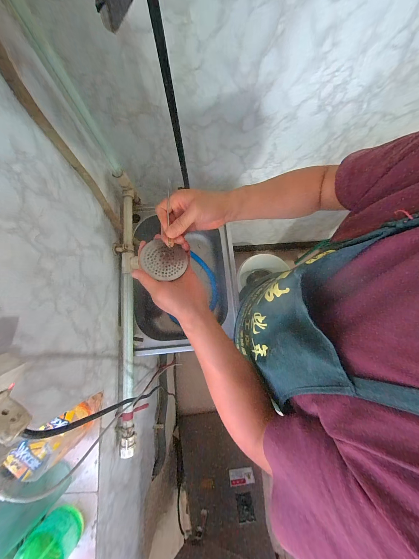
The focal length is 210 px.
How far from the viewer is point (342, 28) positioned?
0.39m

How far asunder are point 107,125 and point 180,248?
1.438ft

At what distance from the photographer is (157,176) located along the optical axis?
2.442ft

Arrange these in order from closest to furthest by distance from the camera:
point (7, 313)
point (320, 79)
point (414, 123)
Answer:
1. point (7, 313)
2. point (320, 79)
3. point (414, 123)

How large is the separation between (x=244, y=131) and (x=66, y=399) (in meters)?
0.74

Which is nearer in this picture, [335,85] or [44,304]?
[44,304]

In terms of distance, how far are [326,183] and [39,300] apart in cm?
54.4

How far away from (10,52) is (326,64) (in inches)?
22.44

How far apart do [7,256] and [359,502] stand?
462mm

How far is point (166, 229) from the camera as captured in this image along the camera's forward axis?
0.35m

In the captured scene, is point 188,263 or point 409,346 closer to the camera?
point 409,346

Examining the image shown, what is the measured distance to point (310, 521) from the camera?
213 mm

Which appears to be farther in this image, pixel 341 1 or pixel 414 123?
pixel 414 123

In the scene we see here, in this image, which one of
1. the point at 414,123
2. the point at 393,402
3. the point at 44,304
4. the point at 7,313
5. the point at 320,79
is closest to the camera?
the point at 393,402

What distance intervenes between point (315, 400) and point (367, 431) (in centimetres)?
6.8

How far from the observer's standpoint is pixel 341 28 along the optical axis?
1.275ft

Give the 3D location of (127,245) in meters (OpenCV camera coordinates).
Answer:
(-0.236, -0.099, 0.611)

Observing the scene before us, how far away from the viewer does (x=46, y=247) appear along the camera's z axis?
0.36m

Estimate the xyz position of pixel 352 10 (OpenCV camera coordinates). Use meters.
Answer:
(0.246, -0.464, 0.366)

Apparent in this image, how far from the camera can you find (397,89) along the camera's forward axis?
50.3 centimetres

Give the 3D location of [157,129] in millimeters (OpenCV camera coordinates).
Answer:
(-143, -410, 580)

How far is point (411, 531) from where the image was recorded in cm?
13.8

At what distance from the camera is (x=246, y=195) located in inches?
14.49
